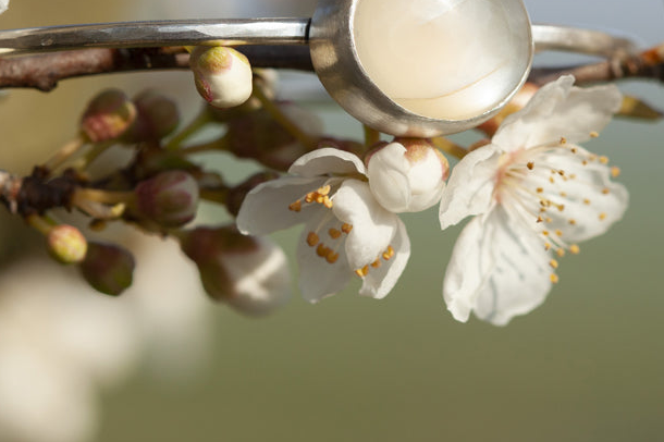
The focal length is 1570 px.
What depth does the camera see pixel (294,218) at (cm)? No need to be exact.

The depth is 13 cm.

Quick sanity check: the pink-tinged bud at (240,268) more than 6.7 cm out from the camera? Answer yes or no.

yes

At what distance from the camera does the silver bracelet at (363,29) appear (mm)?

122 mm from the camera.

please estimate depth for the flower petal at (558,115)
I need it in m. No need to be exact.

The depth is 0.13 m.

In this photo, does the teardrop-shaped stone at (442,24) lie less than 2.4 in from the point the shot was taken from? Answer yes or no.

no

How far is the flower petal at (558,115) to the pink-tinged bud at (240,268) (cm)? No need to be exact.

About 3 cm.

